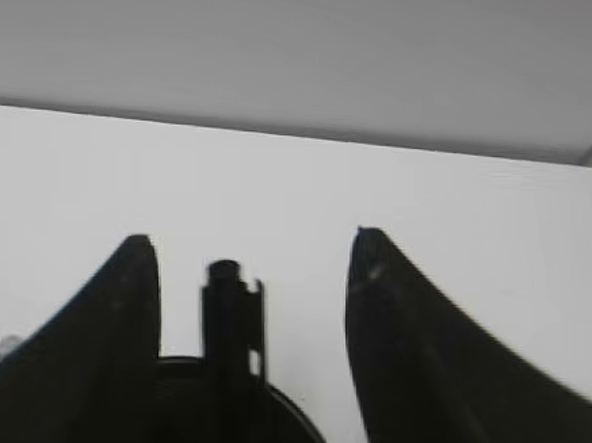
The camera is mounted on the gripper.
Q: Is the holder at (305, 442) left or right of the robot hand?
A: Right
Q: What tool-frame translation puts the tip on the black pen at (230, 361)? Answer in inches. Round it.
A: 0 in left; 1 in down; 0 in forward
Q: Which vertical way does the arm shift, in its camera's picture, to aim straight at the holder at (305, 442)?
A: Down
